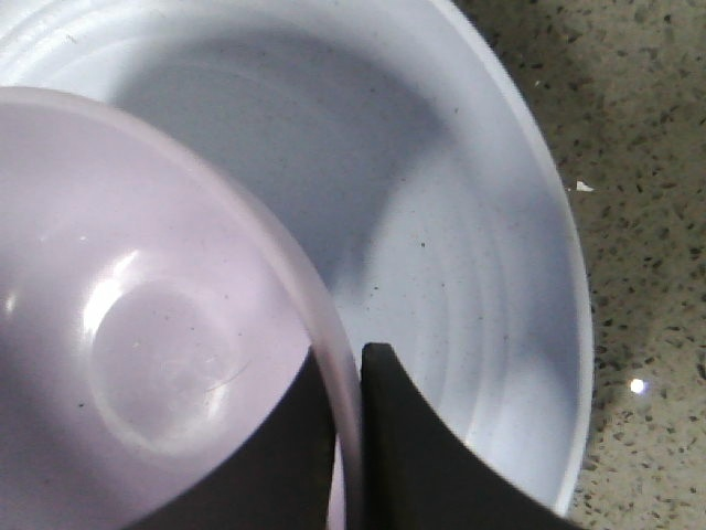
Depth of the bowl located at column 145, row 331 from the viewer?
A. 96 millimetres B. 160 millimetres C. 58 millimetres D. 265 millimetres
B.
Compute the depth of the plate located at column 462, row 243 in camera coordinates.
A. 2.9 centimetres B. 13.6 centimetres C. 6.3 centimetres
B.
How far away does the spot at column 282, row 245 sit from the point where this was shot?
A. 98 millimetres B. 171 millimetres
A.
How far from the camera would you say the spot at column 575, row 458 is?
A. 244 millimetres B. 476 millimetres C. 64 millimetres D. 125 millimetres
D.
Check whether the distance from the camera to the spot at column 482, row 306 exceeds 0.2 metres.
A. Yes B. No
B.
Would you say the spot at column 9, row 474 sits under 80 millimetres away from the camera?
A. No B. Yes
A.
